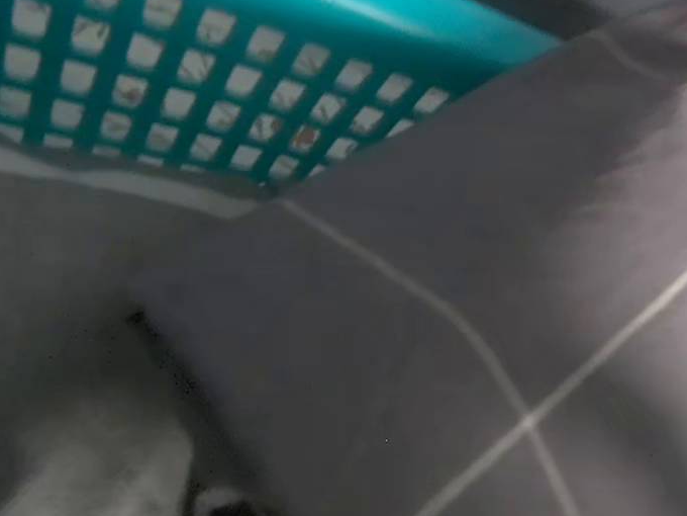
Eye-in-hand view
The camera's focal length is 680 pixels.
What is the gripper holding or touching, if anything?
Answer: Can't tell; no gripper is clearly visible
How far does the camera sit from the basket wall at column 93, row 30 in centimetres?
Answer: roughly 13.8 centimeters
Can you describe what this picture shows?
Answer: A dim, blurry close-up shows grey fabric with thin pale lines lying next to a teal plastic basket with square holes.
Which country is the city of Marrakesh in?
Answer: Marrakesh is in Morocco.
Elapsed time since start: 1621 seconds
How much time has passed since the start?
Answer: 1621 seconds have passed since the start.
